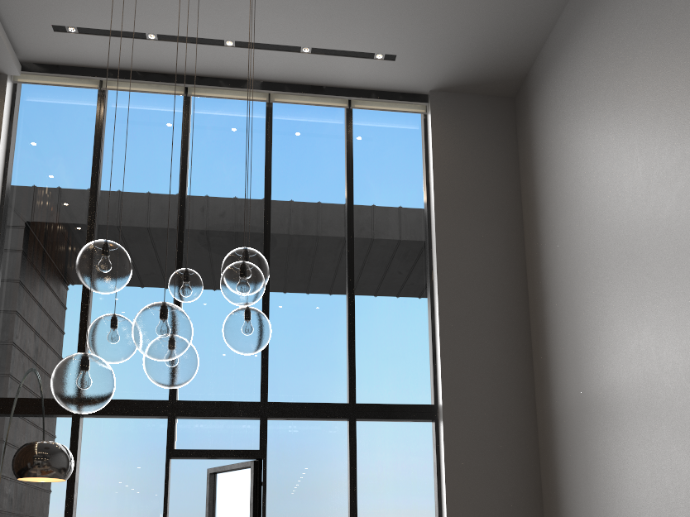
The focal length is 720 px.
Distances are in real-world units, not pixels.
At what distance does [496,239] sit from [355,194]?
5.15 feet

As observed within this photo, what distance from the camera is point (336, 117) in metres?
8.30

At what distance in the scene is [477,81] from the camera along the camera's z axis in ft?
26.6

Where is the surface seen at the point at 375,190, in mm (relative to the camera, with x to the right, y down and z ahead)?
(327, -708, 8009)

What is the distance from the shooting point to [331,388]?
7083 mm

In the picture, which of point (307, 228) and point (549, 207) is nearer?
point (549, 207)

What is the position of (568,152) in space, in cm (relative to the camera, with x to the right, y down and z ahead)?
(202, -94, 675)

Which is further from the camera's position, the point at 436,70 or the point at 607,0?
the point at 436,70

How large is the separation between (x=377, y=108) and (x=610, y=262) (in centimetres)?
343

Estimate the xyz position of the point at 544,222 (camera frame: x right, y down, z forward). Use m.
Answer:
(1.95, -0.34, 7.17)

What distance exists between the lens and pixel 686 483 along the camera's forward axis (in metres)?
4.40

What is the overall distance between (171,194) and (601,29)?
430 cm

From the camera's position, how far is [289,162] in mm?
8012

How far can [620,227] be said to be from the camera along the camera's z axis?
18.5 feet

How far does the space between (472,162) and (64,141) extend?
4.22 m

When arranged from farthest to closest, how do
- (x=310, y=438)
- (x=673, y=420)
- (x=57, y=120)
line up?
(x=57, y=120) > (x=310, y=438) > (x=673, y=420)

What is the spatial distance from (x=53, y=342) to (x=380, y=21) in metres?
4.34

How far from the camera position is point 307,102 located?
8.14 metres

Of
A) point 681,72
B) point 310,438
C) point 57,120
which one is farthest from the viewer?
point 57,120

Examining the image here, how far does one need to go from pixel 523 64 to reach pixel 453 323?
9.13ft

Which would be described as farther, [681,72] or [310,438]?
[310,438]

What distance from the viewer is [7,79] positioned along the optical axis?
7.68 meters

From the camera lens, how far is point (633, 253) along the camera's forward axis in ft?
17.7
